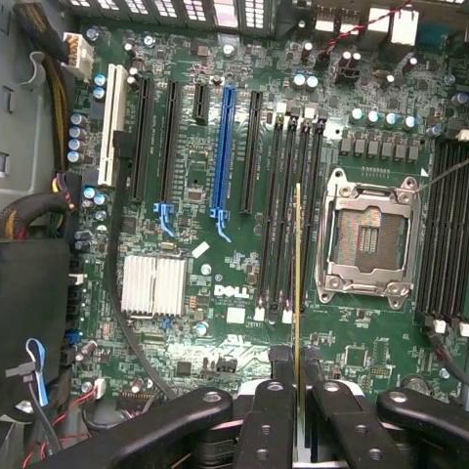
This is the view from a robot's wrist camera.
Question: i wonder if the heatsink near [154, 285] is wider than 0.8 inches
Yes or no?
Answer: Yes

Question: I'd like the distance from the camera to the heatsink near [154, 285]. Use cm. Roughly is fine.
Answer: Approximately 29 centimeters

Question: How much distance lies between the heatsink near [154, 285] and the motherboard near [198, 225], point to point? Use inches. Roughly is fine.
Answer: Approximately 2 inches

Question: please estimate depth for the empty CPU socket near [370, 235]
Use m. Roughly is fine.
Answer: Approximately 0.30 meters

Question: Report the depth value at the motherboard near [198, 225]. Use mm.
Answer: Approximately 293 millimeters

